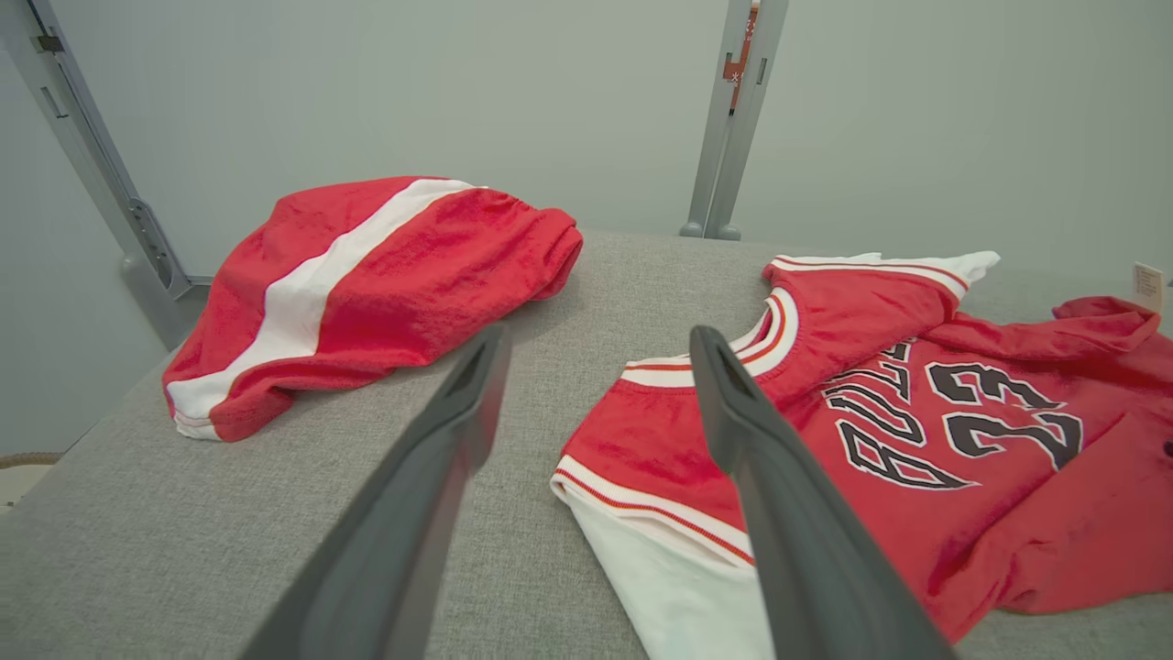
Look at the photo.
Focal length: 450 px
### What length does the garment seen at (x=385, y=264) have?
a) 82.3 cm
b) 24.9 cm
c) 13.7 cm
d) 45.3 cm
b) 24.9 cm

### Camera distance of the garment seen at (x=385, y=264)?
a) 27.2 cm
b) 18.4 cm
a) 27.2 cm

